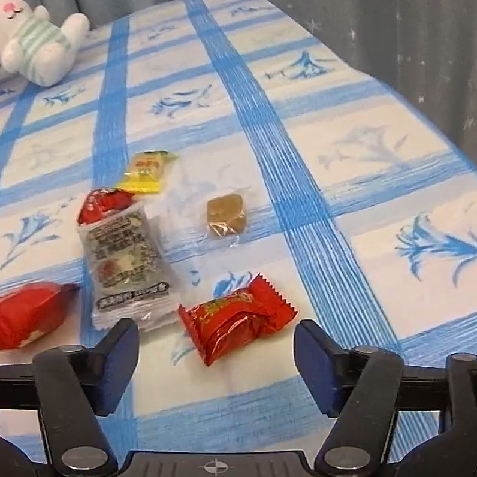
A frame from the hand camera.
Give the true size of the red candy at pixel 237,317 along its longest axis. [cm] Approximately 4.5 cm.
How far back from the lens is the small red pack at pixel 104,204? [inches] About 11.0 in from the camera.
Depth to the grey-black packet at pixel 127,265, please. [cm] It's 22.3 cm away.
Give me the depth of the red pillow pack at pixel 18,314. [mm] Depth: 206 mm.
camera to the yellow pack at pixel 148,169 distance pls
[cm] I'd estimate 30.6 cm.
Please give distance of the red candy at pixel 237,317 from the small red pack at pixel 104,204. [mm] Approximately 130 mm.
